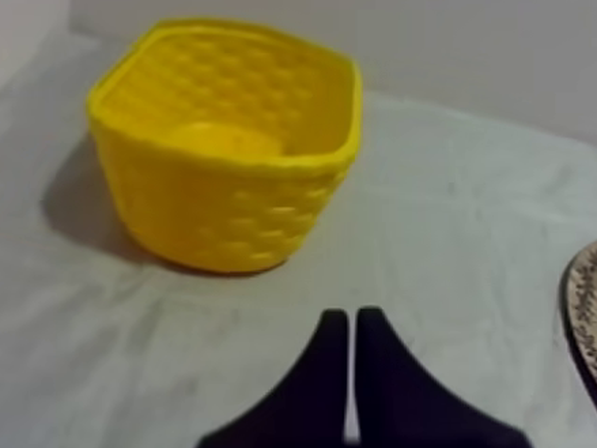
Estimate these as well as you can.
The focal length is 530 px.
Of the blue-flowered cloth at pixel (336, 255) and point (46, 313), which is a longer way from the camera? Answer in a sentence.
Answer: I don't see any blue-flowered cloth in this image.
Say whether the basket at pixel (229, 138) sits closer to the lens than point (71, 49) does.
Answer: Yes
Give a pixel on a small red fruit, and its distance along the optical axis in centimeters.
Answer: The camera can't see the small red fruit from here.
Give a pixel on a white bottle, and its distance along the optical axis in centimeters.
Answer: I don't see any white bottle in this image.
